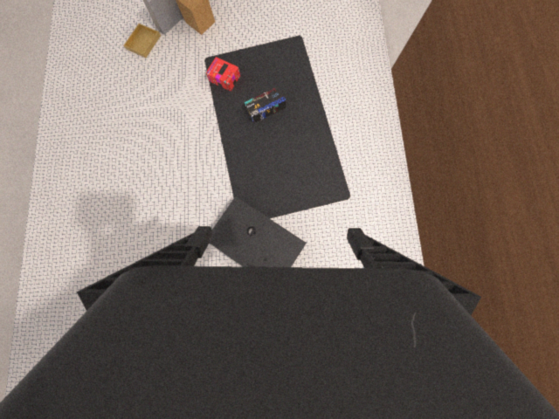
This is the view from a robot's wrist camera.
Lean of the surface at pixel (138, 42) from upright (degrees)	90°
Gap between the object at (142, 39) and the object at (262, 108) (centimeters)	28.6 cm
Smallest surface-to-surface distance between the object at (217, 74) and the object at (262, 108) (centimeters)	6.2 cm
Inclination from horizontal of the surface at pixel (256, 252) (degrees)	0°
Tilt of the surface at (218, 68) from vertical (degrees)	90°
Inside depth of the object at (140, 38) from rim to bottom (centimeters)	0.8 cm
